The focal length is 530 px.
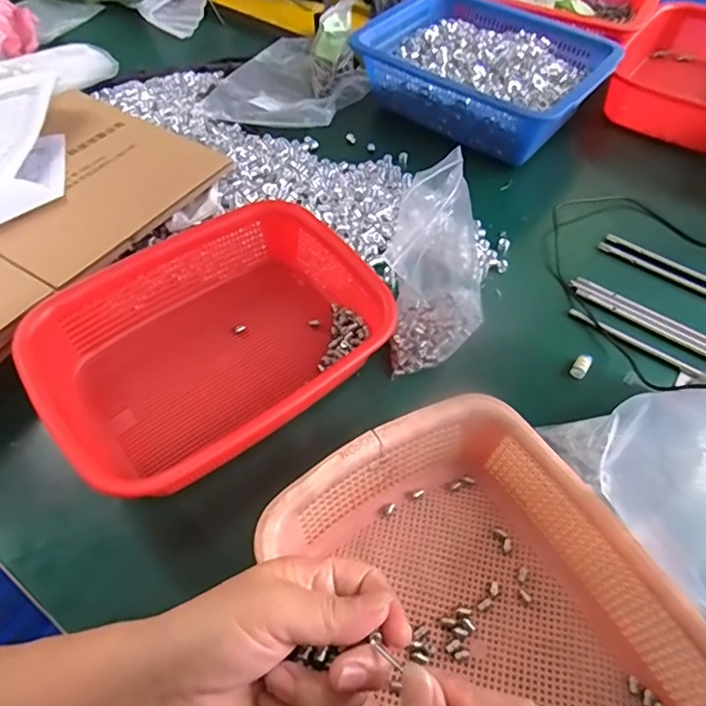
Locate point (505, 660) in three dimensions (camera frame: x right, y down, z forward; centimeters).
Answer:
(10.7, 21.5, 37.3)

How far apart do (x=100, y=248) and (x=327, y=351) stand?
253 millimetres

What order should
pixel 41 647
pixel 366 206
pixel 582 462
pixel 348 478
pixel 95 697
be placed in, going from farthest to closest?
pixel 366 206, pixel 582 462, pixel 348 478, pixel 41 647, pixel 95 697

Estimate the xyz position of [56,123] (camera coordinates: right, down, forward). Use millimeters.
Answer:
(-357, -277, 645)

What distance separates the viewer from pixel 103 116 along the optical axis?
671mm

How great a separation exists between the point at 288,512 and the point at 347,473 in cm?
5.1

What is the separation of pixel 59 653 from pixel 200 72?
79.9 centimetres

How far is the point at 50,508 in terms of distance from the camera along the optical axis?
0.437 metres

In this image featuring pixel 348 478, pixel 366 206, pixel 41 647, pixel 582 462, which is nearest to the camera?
pixel 41 647

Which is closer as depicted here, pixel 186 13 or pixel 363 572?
pixel 363 572

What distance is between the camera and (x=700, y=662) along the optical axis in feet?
1.056

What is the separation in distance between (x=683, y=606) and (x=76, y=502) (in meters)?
0.443

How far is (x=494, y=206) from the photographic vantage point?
65.9 centimetres

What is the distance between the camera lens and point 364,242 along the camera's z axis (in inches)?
24.01

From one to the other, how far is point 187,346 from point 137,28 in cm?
73.8

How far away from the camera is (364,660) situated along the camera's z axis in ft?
0.791

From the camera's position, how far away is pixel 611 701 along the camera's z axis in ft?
1.158

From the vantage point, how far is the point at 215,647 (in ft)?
0.773

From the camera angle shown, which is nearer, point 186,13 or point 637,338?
point 637,338

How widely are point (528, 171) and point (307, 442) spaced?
1.576ft

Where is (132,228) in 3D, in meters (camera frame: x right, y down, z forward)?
(-0.229, -0.129, 0.556)

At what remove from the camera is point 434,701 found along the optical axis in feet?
0.695
